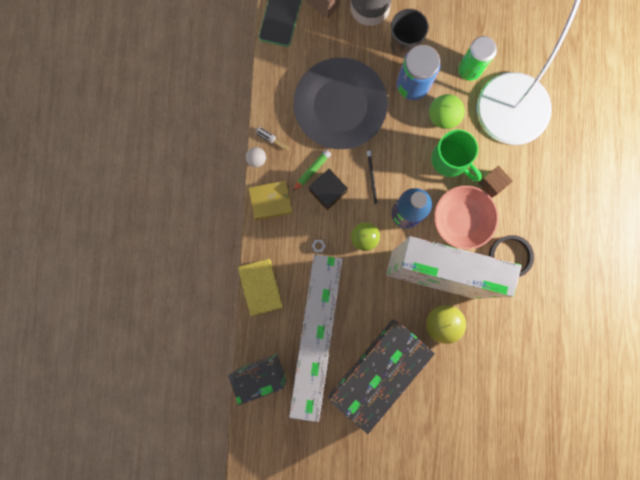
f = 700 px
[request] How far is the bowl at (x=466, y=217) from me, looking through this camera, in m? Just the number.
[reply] 1.51
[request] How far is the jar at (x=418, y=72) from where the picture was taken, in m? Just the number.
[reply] 1.39
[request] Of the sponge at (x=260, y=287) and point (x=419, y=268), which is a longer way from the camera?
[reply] sponge at (x=260, y=287)
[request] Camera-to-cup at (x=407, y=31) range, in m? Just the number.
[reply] 1.53
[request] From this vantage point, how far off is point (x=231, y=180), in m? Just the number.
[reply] 2.32
